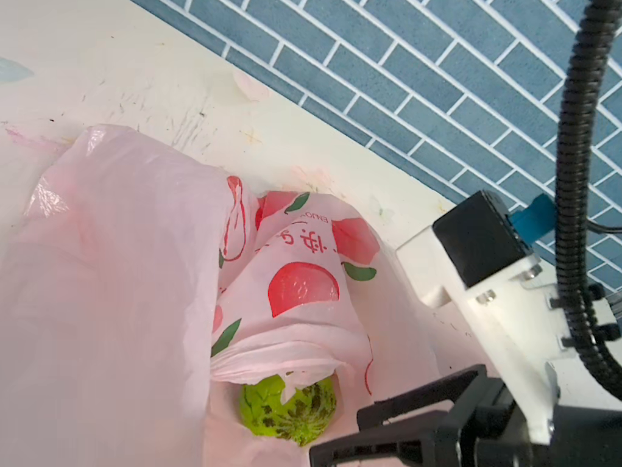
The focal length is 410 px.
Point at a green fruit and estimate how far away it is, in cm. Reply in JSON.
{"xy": [296, 419], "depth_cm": 27.0}
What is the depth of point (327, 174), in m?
0.531
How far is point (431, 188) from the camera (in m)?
0.657
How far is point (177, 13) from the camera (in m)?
0.528
